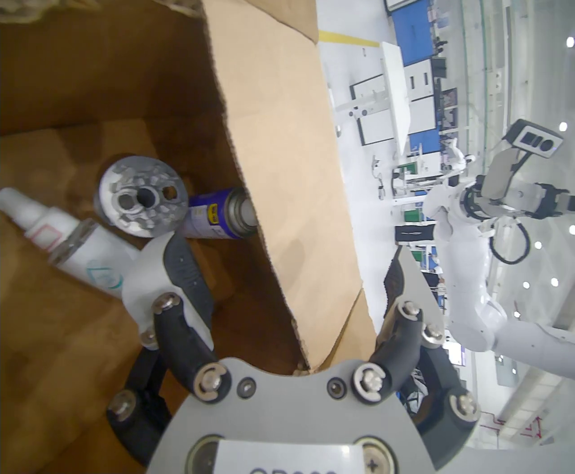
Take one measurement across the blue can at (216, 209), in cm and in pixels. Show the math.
True size ~ 4.2 cm
Endpoints: (213, 192), (222, 238)
Size in the image = sqrt((222 - 213)**2 + (238 - 192)**2) = 47 px
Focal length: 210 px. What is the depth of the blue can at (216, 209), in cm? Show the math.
Distance = focal length * true size / size in the image = 210 * 4.2 / 47 = 18.8 cm
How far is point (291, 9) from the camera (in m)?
0.13
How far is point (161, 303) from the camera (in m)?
0.08
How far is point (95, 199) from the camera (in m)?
0.17
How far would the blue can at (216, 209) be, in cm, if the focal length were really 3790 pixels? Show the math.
Distance = focal length * true size / size in the image = 3790 * 4.2 / 47 = 338.7 cm
